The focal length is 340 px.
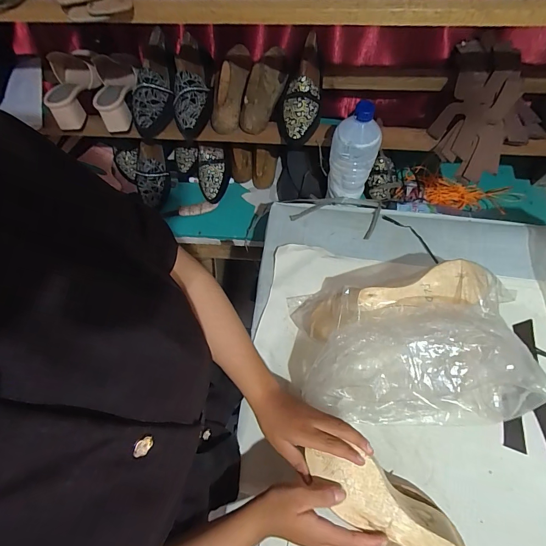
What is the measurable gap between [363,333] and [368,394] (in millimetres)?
74

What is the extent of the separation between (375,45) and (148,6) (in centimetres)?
53.2

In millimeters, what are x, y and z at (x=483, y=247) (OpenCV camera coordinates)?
(394, -48, 634)

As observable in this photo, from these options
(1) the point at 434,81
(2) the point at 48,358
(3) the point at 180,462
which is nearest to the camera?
(2) the point at 48,358

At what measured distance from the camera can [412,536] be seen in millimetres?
375

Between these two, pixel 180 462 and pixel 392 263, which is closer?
pixel 180 462

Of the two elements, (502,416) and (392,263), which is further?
(392,263)

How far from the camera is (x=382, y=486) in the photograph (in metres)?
0.392

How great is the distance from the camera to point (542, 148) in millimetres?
652

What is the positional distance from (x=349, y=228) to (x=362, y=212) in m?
0.048

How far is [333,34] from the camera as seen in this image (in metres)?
0.722

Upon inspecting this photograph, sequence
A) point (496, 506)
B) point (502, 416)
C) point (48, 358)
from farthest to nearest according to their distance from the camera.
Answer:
point (496, 506), point (502, 416), point (48, 358)

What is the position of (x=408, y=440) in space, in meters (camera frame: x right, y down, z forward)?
(0.207, 0.256, 0.517)

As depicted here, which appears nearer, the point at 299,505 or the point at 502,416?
the point at 299,505

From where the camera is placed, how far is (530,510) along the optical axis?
47.3 cm

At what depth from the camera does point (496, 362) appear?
1.206 ft

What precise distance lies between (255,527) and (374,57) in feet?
3.044

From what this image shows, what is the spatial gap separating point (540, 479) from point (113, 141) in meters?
1.038

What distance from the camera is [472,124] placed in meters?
0.648

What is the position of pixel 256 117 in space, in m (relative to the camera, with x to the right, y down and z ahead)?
(-0.031, -0.301, 0.658)

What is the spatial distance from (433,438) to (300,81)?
0.656 m

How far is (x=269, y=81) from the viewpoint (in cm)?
67.9

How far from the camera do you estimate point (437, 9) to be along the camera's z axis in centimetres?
43.2
